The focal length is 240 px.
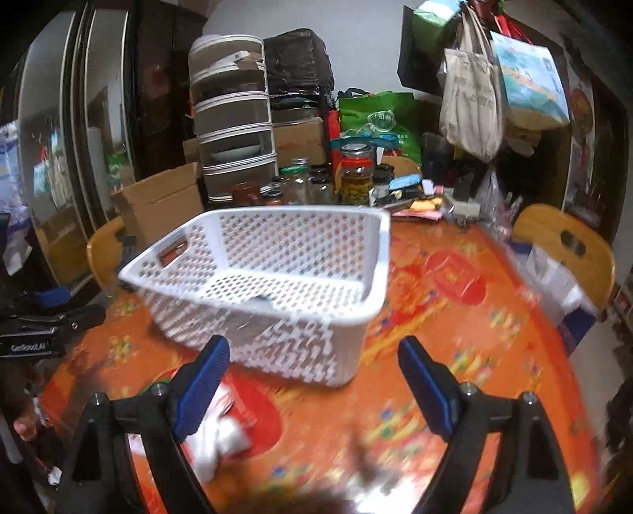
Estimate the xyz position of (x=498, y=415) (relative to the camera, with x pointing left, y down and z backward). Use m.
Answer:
(-0.061, 0.048, -0.052)

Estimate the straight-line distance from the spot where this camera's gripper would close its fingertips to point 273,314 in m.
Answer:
0.051

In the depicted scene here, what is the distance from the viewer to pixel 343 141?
3.384 feet

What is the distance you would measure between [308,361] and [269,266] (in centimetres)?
23.5

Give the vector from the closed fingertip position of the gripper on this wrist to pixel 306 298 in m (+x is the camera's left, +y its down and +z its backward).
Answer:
(0.012, 0.004, -0.227)

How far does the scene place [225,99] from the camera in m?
0.515

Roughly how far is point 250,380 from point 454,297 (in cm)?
31.9

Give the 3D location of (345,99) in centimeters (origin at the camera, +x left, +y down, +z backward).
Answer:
(-16.1, -86.3, -99.6)

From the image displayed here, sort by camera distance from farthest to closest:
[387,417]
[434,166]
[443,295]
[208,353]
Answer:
[434,166]
[443,295]
[387,417]
[208,353]

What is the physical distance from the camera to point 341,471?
0.162m

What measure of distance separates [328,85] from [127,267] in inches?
46.01

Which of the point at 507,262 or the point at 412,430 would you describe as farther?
the point at 507,262

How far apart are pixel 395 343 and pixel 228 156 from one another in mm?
674

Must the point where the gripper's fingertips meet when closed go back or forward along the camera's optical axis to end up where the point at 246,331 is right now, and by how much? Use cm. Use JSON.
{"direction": "forward", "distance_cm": 7.1}

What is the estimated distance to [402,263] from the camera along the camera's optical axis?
1.418 ft

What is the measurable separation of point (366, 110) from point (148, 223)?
1040mm

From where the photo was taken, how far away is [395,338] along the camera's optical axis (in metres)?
0.290

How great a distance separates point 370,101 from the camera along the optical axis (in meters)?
0.922

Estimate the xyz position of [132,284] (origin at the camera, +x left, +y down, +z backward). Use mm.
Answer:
(216, 17, -231)

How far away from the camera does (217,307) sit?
186 millimetres

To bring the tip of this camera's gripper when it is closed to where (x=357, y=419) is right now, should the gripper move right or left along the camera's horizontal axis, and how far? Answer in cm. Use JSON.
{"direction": "right", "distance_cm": 4.2}

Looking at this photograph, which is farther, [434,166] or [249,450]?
[434,166]

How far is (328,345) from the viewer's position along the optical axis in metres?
0.184

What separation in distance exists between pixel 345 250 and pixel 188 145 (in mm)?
1172

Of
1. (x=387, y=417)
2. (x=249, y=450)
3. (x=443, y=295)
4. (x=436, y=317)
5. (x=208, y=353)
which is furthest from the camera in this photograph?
(x=443, y=295)

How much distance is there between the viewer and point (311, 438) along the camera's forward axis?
0.194 metres

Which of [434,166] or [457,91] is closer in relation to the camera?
[457,91]
